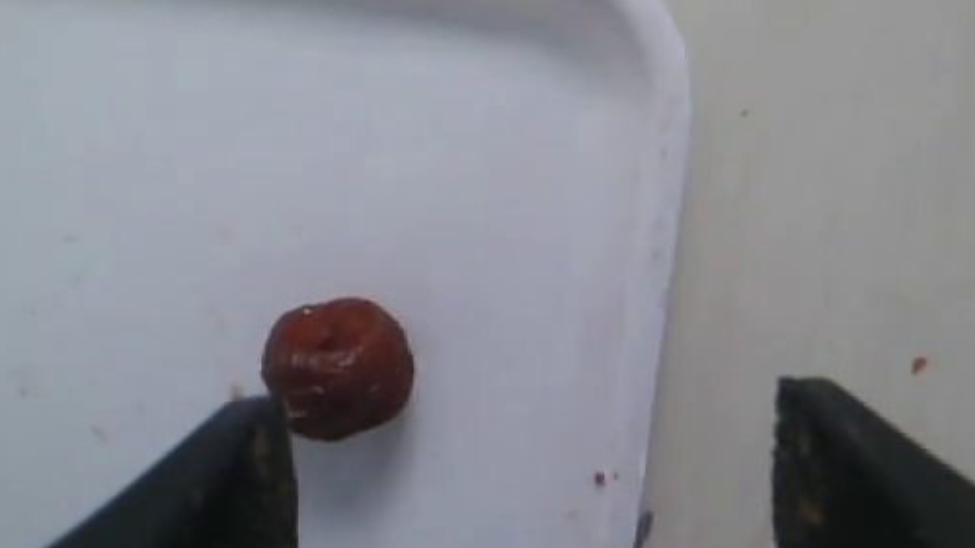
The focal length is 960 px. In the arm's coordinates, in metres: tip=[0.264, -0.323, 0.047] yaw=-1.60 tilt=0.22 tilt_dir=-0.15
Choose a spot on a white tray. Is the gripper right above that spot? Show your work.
White tray: pixel (201, 104)
Spot straight below the gripper: (517, 329)
Gap right in the image ~ -0.056 m
Gap up in the image ~ 0.041 m
Image right, in the arm's axes = (cos(yaw), sin(yaw)) = (cos(-1.60), sin(-1.60)) = (-0.029, -1.000)
Image up, in the arm's axes = (-sin(yaw), cos(yaw)) = (1.000, -0.029)
Move = gap right * image right + gap up * image up = -0.056 * (-0.029, -1.000) + 0.041 * (1.000, -0.029) = (0.043, 0.055) m
Target = tip + move = (0.264, -0.323) + (0.043, 0.055) = (0.307, -0.268) m
Length of the move = sqrt(0.043**2 + 0.055**2) = 0.070 m
Lined up (within 0.02 m)? 0.070 >= 0.02, so no
